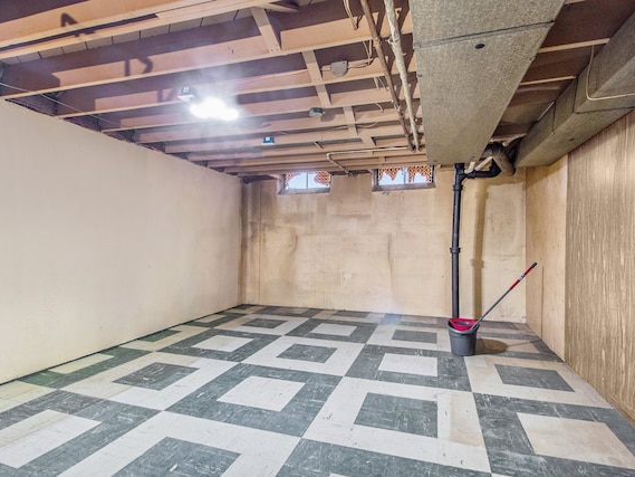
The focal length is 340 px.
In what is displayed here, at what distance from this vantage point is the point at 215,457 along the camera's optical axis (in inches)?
74.8

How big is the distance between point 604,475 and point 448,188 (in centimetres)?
420

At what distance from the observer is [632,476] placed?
1828 millimetres

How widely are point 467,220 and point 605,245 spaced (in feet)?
8.71

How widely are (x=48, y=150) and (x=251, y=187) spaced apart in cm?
358

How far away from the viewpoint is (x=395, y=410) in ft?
8.14

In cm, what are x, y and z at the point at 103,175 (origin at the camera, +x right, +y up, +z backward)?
(-235, 68, -367)

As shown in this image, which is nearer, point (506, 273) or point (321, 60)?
point (321, 60)

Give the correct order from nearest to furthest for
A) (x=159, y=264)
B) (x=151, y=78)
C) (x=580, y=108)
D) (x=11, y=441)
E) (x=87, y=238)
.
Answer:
(x=11, y=441) → (x=580, y=108) → (x=151, y=78) → (x=87, y=238) → (x=159, y=264)

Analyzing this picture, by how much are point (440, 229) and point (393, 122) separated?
246 cm

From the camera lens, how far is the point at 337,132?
378cm

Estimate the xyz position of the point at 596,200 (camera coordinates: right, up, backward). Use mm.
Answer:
(2285, 311, -2881)

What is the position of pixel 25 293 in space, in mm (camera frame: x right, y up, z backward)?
(-2588, -484, -2946)

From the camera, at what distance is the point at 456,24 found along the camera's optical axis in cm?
150

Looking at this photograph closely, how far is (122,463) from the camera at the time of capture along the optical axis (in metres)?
1.83

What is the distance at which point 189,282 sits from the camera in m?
5.04

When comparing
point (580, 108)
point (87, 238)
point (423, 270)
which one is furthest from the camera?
point (423, 270)

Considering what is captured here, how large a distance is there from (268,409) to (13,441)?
1538 millimetres

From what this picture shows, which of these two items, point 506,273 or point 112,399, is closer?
point 112,399

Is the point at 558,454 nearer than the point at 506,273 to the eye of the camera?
Yes

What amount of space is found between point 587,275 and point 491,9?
103 inches

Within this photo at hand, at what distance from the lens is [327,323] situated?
5081 mm

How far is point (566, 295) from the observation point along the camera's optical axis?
350cm
